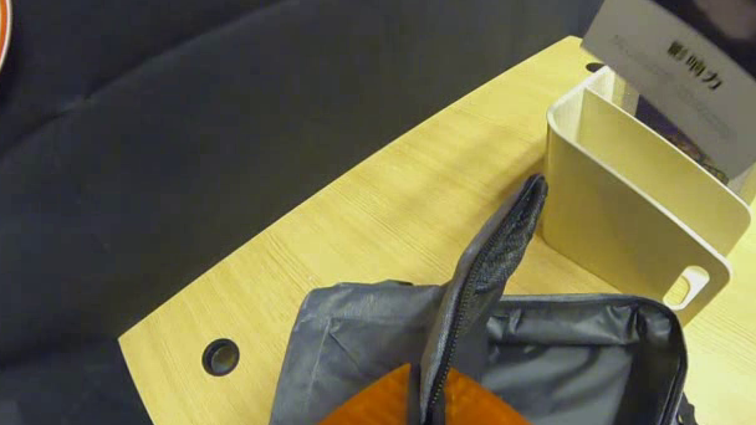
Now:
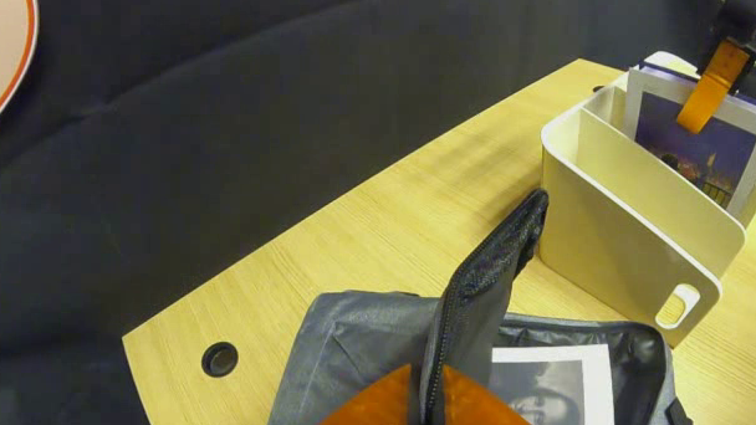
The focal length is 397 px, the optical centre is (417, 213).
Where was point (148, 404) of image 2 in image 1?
[150, 405]
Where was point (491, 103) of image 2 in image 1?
[484, 82]
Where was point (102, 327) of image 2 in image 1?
[97, 329]
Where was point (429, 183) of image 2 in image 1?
[425, 164]
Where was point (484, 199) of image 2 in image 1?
[482, 179]
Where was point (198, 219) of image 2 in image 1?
[189, 212]
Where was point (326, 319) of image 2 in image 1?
[321, 316]
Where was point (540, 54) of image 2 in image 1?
[532, 31]
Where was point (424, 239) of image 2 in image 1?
[420, 220]
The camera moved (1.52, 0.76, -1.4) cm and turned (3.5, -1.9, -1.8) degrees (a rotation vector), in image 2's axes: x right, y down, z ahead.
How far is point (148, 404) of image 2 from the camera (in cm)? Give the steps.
In image 1: (150, 405)
Lens distortion: too large to triangulate
Depth ≈ 37.9 cm
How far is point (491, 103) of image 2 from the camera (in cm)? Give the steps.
In image 1: (484, 82)
Lens distortion: too large to triangulate
Depth ≈ 73.5 cm
